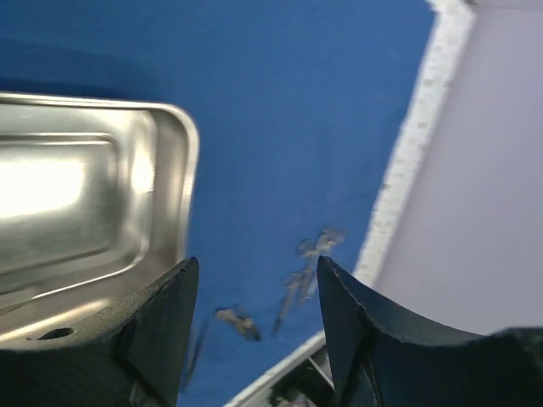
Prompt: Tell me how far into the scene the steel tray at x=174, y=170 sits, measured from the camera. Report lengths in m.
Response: 0.248 m

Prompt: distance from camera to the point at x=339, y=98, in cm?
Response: 40.8 cm

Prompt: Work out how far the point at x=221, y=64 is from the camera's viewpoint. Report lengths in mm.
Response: 268 mm

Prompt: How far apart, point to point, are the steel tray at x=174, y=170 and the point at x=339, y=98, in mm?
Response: 247 mm

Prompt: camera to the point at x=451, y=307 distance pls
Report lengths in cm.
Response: 77.7 cm

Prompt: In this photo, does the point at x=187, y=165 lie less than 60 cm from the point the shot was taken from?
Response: Yes

